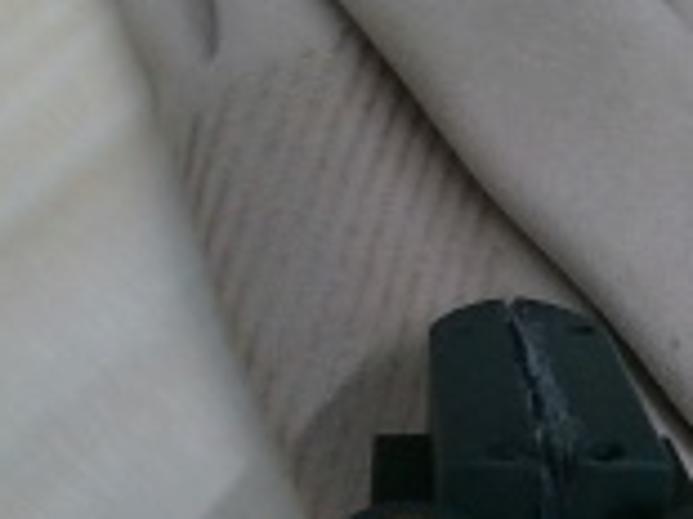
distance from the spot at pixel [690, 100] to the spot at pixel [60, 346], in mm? 81 millimetres
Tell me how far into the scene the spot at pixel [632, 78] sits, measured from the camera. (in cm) 11.5 centimetres
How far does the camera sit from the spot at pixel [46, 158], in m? 0.130 metres
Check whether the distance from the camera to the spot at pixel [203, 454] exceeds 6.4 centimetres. Yep
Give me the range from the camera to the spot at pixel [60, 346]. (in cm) 11.9 centimetres
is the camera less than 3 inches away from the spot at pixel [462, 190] Nope
